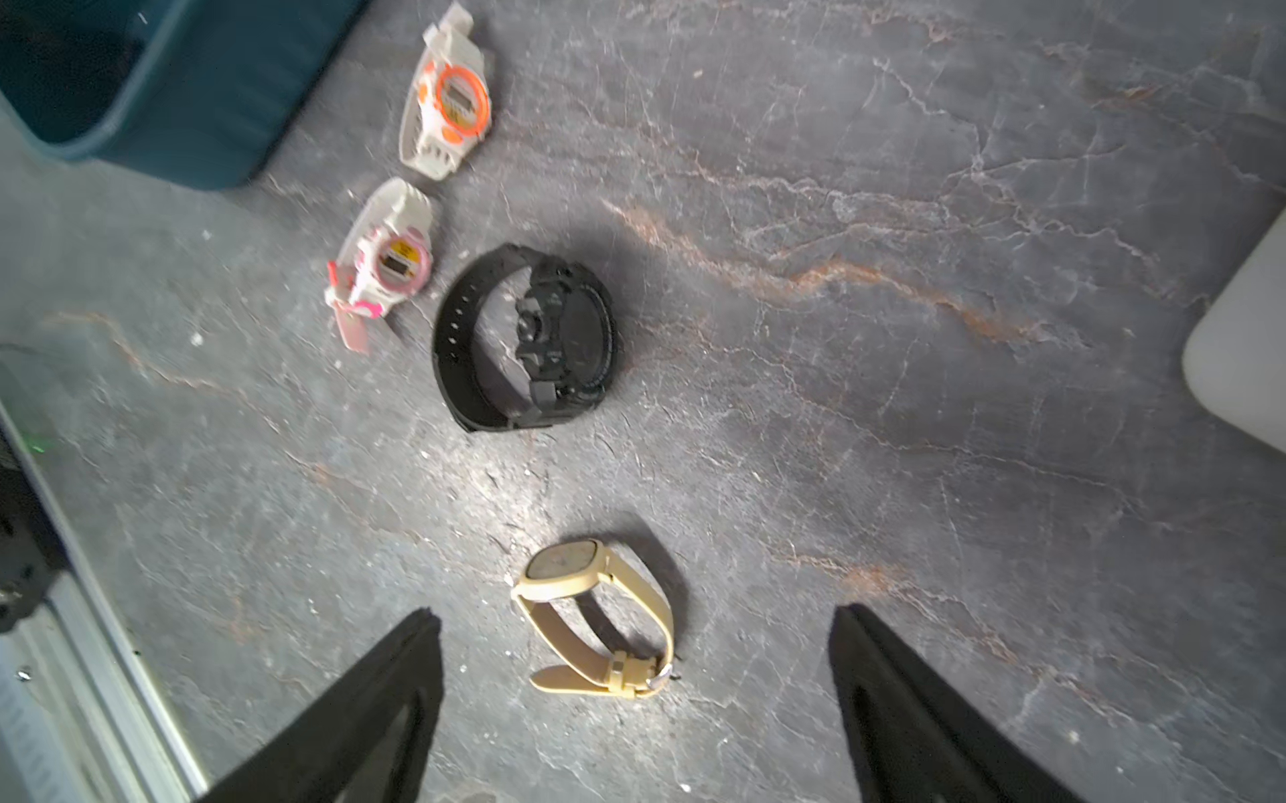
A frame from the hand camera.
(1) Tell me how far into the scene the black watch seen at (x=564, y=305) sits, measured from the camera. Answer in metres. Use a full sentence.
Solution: The black watch seen at (x=564, y=305) appears at a camera distance of 0.162 metres.
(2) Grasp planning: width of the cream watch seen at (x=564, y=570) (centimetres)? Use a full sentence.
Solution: Width-wise, the cream watch seen at (x=564, y=570) comes in at 5.4 centimetres.
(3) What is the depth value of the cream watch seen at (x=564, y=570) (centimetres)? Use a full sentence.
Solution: The cream watch seen at (x=564, y=570) is at a depth of 17.5 centimetres.
